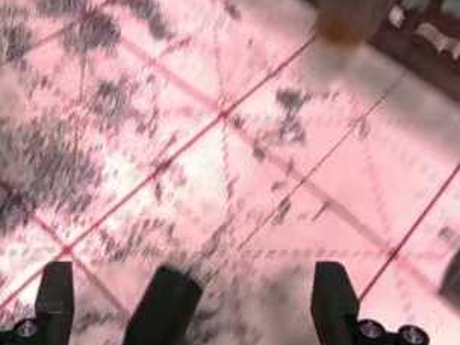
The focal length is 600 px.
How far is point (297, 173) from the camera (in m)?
0.278
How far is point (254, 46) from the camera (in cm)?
32.7
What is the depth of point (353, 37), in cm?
24.0
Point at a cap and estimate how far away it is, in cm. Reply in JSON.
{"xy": [153, 330], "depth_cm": 21.2}
